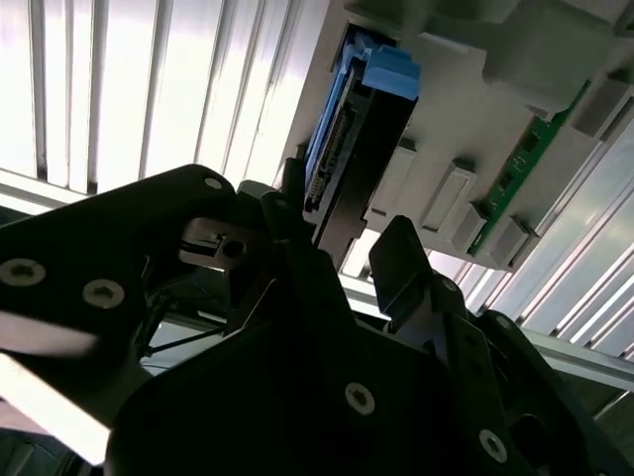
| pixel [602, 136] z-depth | 250 mm |
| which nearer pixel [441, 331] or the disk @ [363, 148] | Pixel [441, 331] |
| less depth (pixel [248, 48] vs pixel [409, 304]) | Pixel [409, 304] |
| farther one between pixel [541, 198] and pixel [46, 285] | Pixel [541, 198] |
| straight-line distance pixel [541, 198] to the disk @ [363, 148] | 226 mm |
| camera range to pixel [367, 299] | 363 mm |
